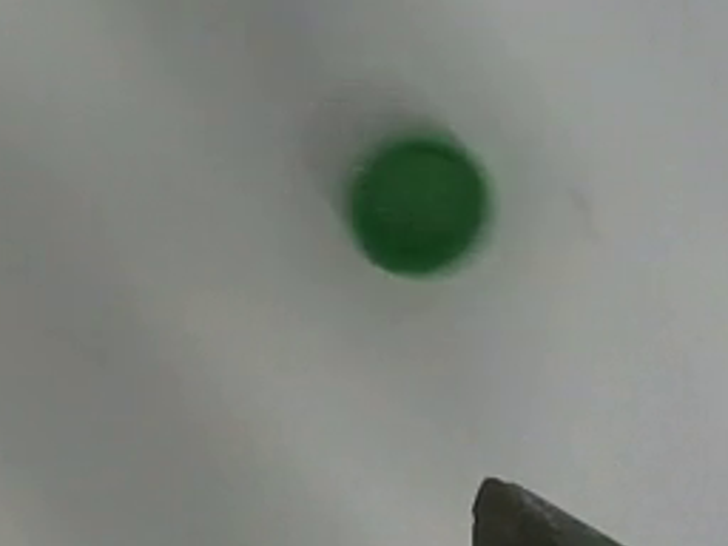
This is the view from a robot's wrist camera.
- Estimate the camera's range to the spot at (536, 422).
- 26.3 cm
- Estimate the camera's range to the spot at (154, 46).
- 25.5 cm
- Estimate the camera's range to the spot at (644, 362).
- 25.8 cm
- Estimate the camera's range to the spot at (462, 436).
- 26.6 cm
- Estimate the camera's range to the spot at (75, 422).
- 27.7 cm
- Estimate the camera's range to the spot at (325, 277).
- 26.2 cm
